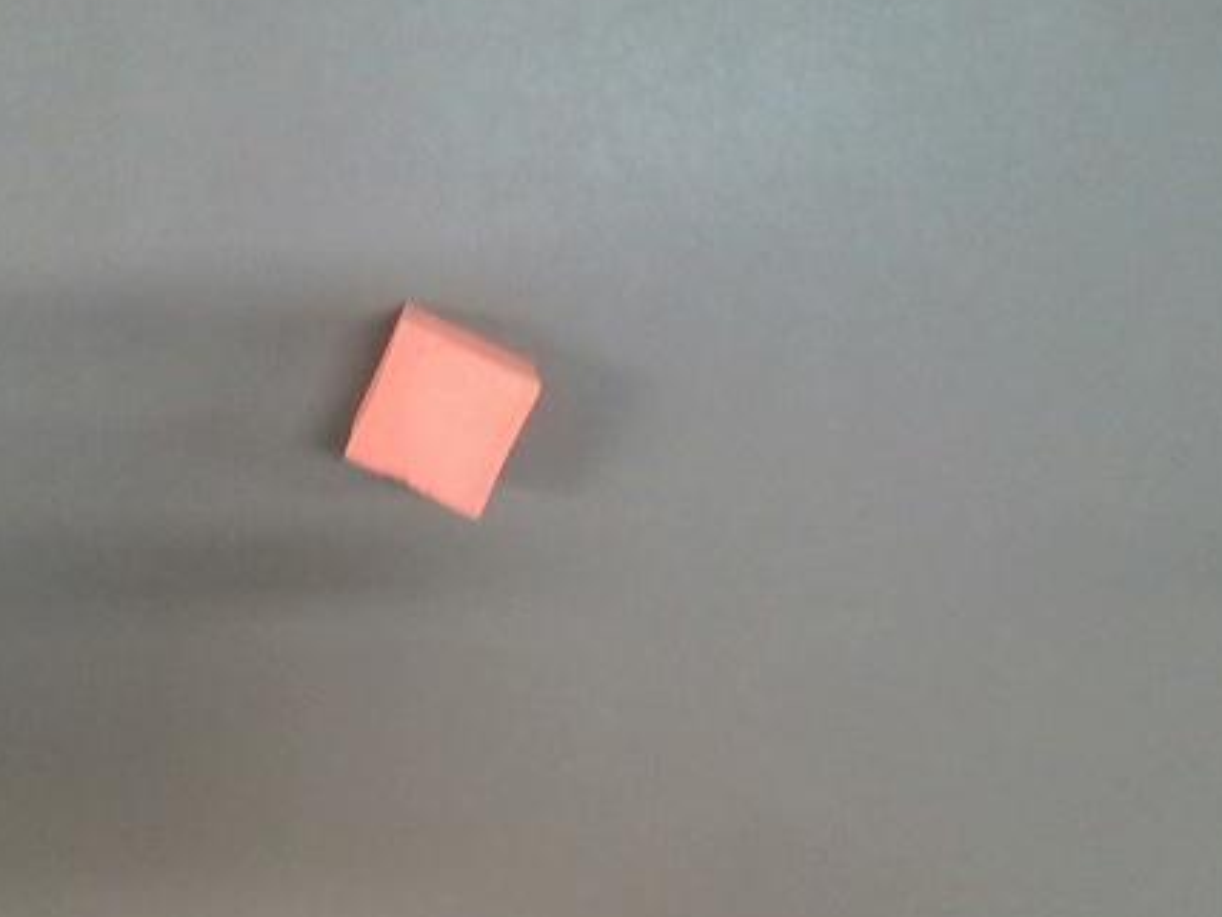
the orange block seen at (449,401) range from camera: 45.5 cm
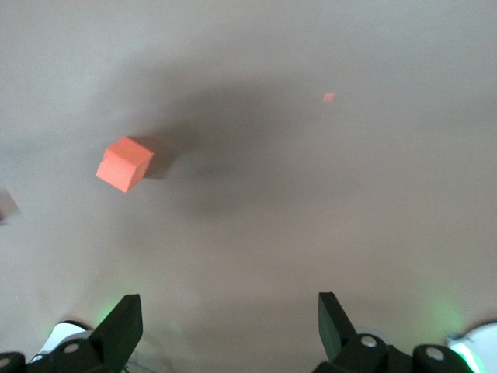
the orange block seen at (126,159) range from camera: 49.9 cm
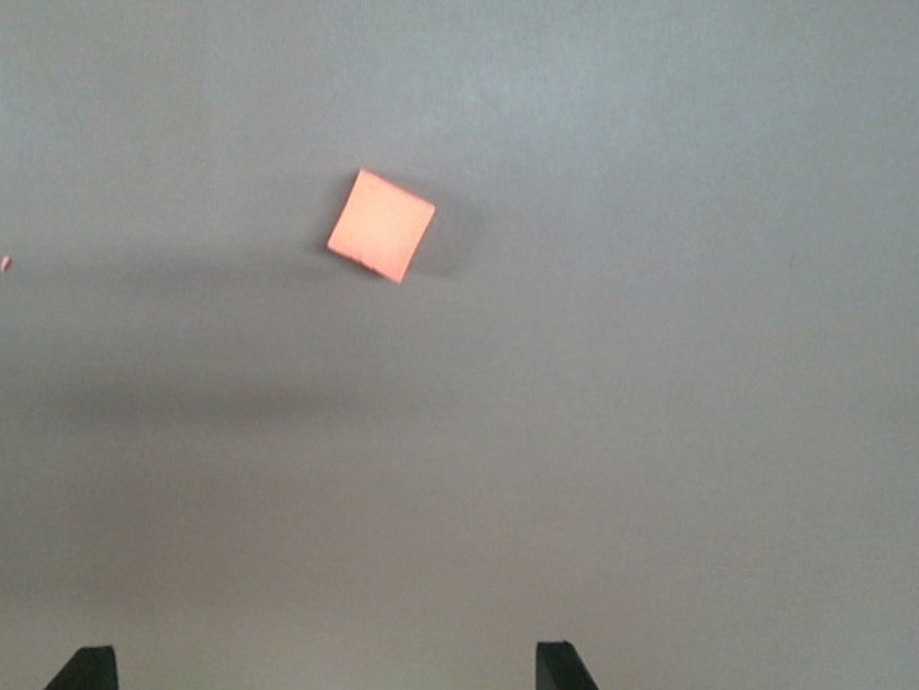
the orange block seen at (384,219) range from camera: 53.6 cm
